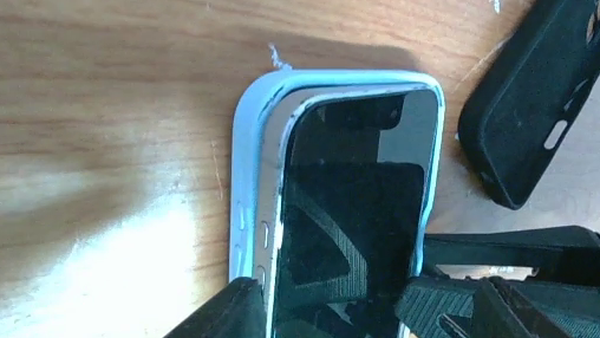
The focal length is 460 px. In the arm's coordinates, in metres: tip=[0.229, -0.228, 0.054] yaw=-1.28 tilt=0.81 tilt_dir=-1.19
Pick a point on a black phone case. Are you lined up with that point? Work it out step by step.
Black phone case: at (537, 84)
Where the gripper would land if it went straight down: (280, 246)
Error right in the image ~ 0.158 m
Error up in the image ~ 0.009 m
Image right, in the arm's axes = (cos(yaw), sin(yaw)) = (cos(-1.28), sin(-1.28)) = (0.287, -0.958)
Image up, in the arm's axes = (-sin(yaw), cos(yaw)) = (0.958, 0.287)
Move = error right * image right + error up * image up = 0.158 * (0.287, -0.958) + 0.009 * (0.958, 0.287) = (0.054, -0.149) m
Goal = tip + move = (0.229, -0.228) + (0.054, -0.149) = (0.283, -0.377) m
Distance to move = sqrt(0.054**2 + (-0.149)**2) = 0.158 m
Lined up (within 0.02 m)? 0.158 >= 0.02, so no
